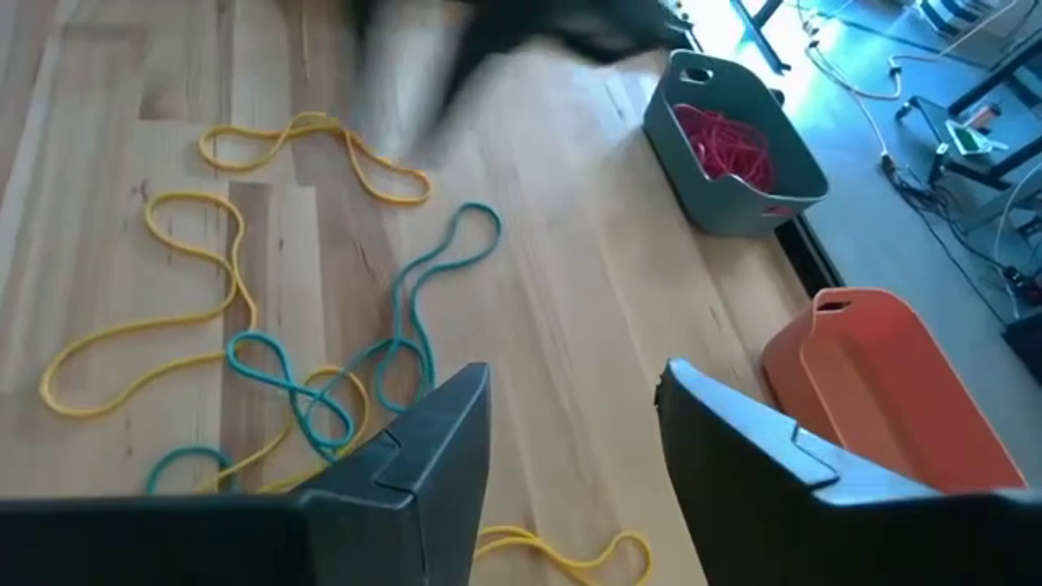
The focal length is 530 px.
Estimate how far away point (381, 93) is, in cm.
36.0
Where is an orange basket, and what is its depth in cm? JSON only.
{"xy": [863, 380], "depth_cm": 37.5}
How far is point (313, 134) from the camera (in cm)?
31.9
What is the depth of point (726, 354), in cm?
35.3
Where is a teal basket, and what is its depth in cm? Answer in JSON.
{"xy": [707, 82], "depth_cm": 45.7}
